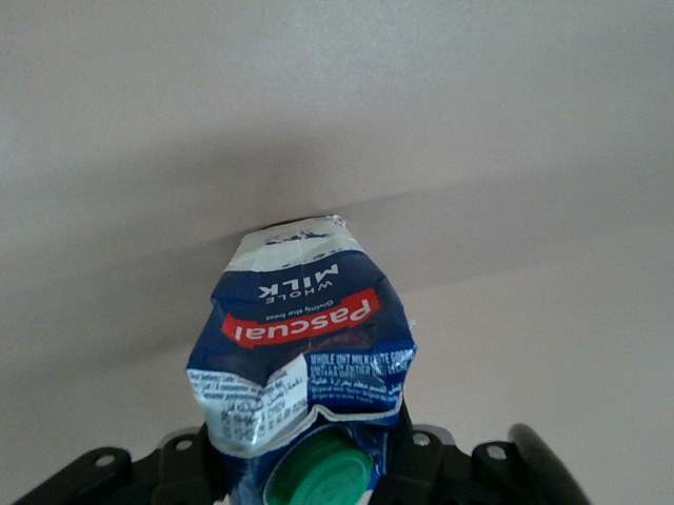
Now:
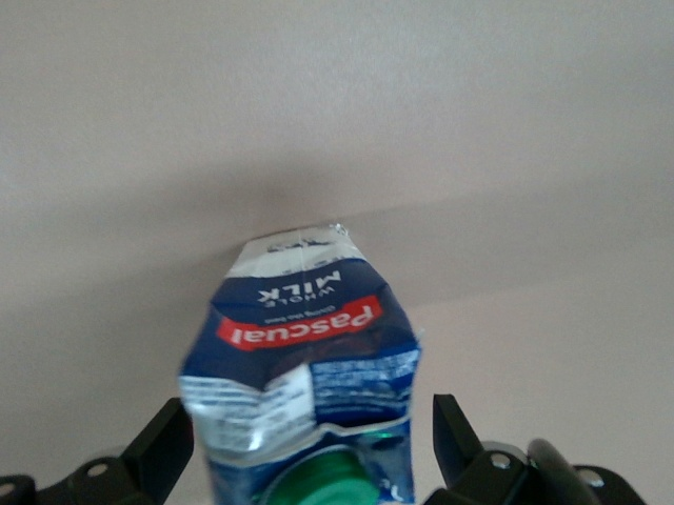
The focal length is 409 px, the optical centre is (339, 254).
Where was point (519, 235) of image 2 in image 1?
[522, 222]
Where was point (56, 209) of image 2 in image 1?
[69, 192]
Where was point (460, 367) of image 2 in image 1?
[461, 348]
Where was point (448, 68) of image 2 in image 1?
[459, 57]
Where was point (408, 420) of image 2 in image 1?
moved
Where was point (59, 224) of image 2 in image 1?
[72, 207]
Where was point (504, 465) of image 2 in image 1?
on the gripper
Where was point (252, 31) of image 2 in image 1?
[266, 15]
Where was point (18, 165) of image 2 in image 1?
[31, 148]
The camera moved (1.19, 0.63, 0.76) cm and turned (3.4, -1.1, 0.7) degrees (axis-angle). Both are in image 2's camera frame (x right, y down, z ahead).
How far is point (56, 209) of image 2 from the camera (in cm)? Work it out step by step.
In image 1: (69, 192)
Lens distortion: small
With the camera's turn undone = (69, 192) rotated by (-3.4, 1.1, -0.7) degrees = (81, 220)
Disparity in x = 81 - 56 = 25 px
Pixels from centre = 81 - 339 = -258 px
Depth = (focal length · move right - pixels from centre · move ahead) / disparity = (409 · 1.19 - (-258) · 0.76) / 25 = (486.71 - (-196.08)) / 25 = 682.79 / 25 = 27.3 cm
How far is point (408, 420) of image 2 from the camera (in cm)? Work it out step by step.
In image 1: it moved, so can't triangulate
Estimated depth ≈ 12.5 cm
